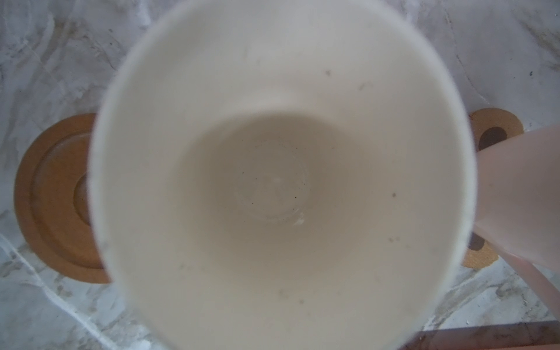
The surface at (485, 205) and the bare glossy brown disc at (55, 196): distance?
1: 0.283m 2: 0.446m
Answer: 1: 0.283m
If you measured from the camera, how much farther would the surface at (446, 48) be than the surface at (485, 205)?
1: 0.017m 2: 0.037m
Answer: 2: 0.037m
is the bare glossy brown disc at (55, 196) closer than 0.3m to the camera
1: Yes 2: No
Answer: 1: Yes
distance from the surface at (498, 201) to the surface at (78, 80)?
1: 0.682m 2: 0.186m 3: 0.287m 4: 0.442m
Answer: 3: 0.287m
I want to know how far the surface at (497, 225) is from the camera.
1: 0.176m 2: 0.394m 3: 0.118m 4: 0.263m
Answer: 3: 0.118m
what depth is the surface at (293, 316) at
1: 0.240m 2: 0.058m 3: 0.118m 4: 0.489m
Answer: 2: 0.058m
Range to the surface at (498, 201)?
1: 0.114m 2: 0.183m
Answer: 1: 0.114m
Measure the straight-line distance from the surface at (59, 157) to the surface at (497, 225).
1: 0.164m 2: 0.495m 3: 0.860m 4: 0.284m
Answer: 4: 0.284m
